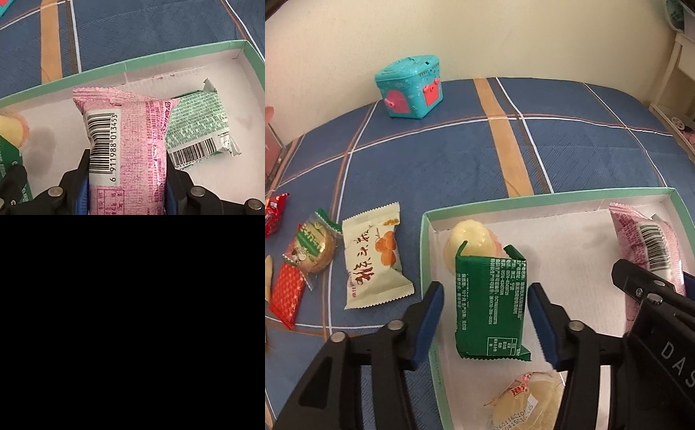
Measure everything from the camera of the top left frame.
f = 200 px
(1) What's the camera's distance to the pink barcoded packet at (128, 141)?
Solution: About 96 millimeters
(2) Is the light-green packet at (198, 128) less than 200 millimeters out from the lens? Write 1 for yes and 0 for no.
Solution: 1
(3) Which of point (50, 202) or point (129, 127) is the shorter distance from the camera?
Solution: Point (50, 202)
